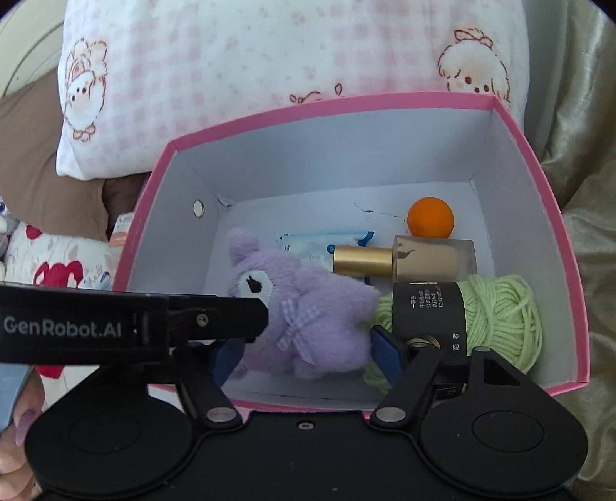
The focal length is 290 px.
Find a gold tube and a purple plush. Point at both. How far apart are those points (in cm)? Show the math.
Gold tube: at (351, 261), depth ≈ 21.5 cm
Purple plush: at (315, 334), depth ≈ 14.0 cm
Difference across the image ≈ 4.8 cm
Depth difference = 21.5 - 14.0 = 7.5 cm
Straight-line distance = sqrt(difference across the image^2 + depth difference^2) = sqrt(4.8^2 + 7.5^2) = 8.9 cm
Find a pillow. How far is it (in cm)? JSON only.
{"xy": [148, 73], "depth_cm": 23.9}
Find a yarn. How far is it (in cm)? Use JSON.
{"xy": [503, 322], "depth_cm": 12.8}
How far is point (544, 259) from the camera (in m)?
0.125
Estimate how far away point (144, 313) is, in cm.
6.7
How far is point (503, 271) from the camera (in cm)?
19.0
